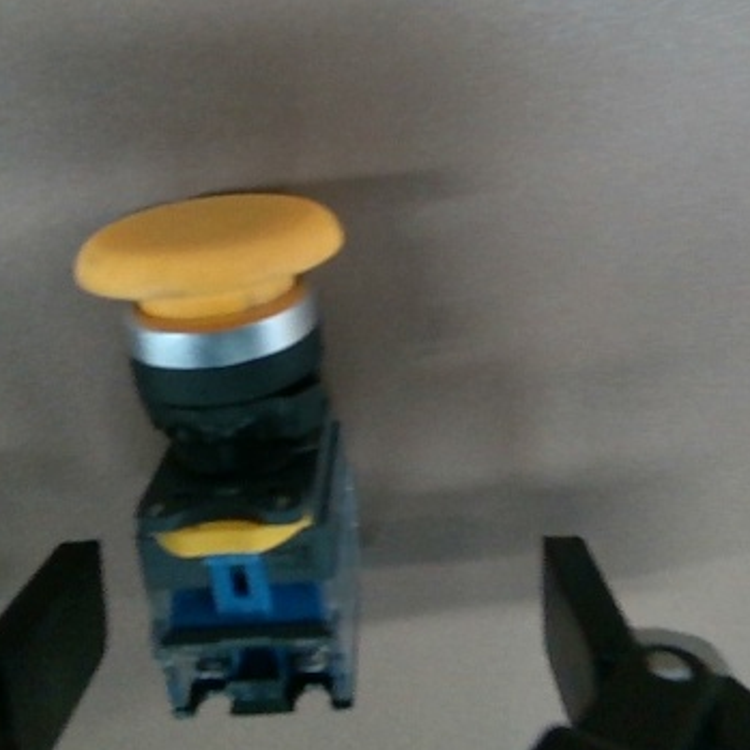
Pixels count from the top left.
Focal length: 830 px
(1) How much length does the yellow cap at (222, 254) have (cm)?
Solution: Maybe 4.0 cm.
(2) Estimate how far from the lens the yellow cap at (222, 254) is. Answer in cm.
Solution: That's 12.1 cm.
